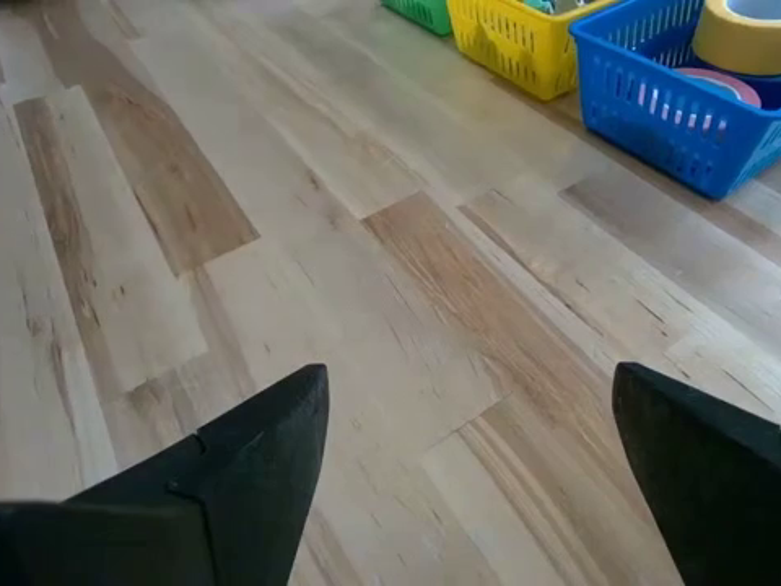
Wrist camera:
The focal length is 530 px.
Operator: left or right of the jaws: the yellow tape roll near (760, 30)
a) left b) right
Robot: b
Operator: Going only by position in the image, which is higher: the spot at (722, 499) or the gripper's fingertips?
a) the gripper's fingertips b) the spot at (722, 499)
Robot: a
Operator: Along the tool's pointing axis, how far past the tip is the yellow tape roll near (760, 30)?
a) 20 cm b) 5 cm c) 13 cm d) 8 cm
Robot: a
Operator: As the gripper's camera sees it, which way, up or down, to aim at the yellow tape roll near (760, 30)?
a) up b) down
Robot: a
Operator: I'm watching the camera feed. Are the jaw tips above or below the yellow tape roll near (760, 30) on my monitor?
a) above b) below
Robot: b
